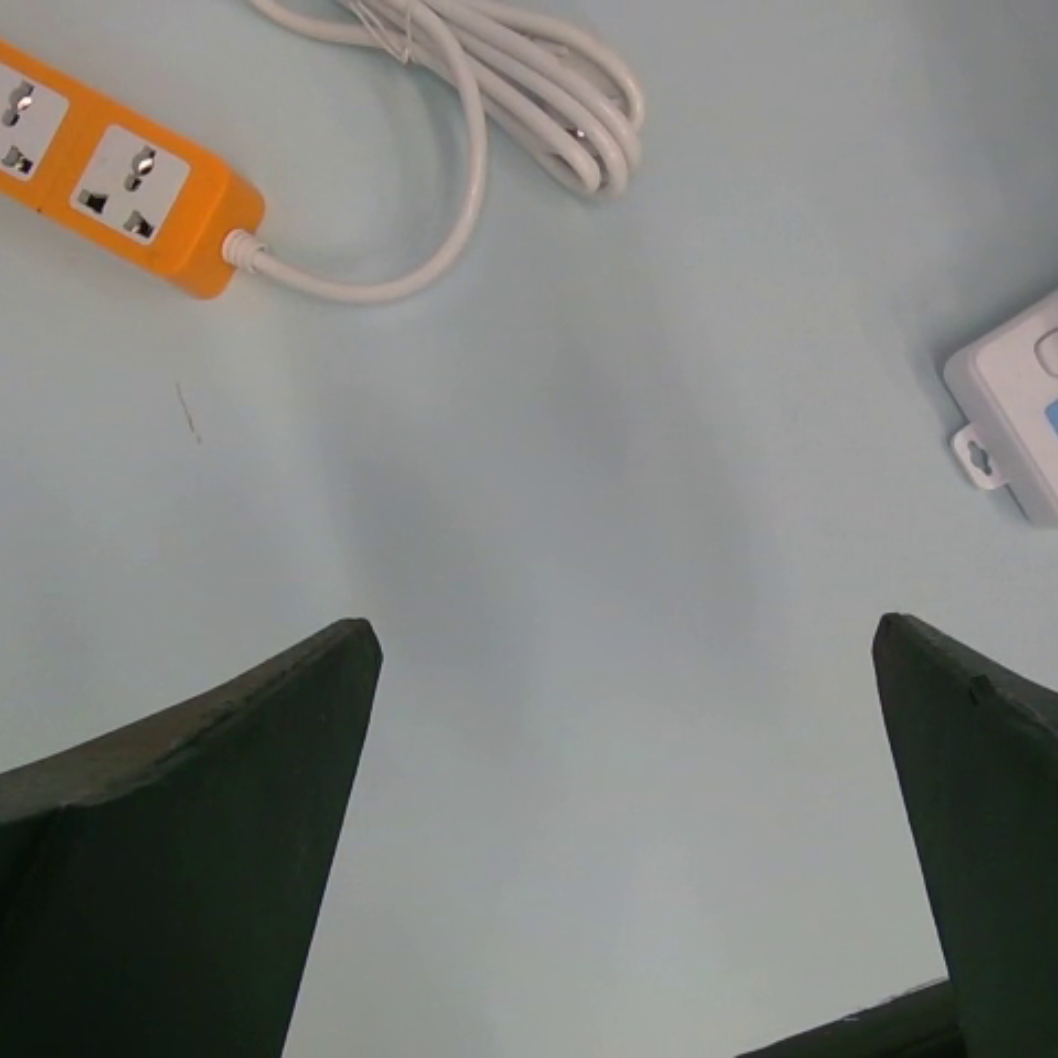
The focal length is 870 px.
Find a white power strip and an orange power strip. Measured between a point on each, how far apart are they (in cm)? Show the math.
White power strip: at (1015, 375), depth ≈ 31.7 cm
Orange power strip: at (5, 120), depth ≈ 31.2 cm
Gap in the image plane ≈ 37.8 cm
Depth gap = 31.7 − 31.2 = 0.5 cm
Distance = √(gap in the image plane² + depth gap²) = √(37.8² + 0.5²) = 37.8 cm
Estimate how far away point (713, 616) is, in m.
0.34
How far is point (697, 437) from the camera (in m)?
0.34
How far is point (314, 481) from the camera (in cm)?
33.9
